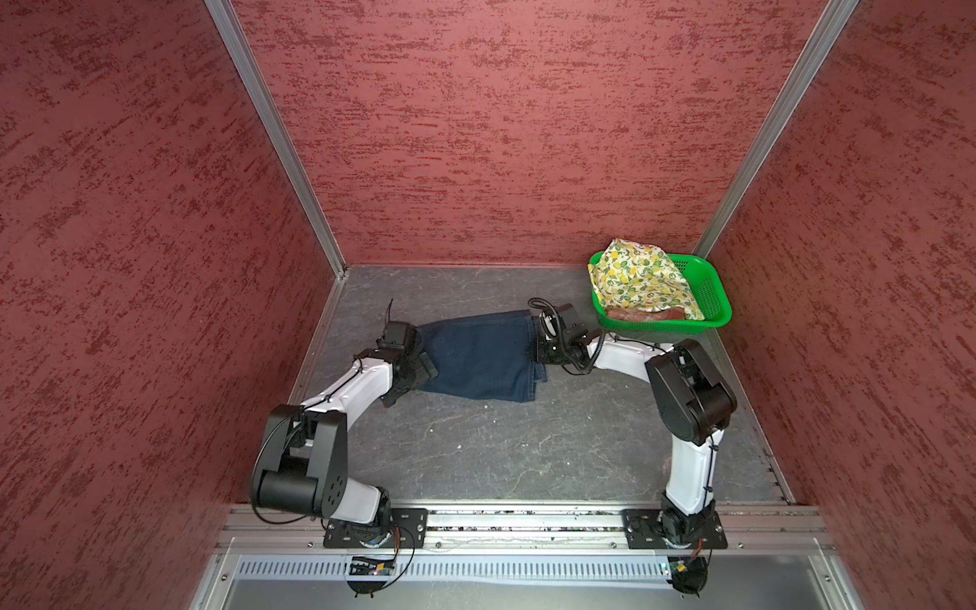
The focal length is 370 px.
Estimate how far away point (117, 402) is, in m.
0.540
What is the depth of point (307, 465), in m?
0.453
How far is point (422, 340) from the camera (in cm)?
79.4
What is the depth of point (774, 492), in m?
0.821
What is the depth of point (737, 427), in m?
0.906
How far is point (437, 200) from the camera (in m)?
1.066
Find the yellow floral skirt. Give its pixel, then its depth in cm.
(631, 276), 114.8 cm
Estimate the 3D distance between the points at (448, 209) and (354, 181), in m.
0.267
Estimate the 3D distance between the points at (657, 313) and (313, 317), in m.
0.992
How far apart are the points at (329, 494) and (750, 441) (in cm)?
92.4
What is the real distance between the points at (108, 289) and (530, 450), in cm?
80.2
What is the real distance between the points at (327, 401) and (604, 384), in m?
0.703
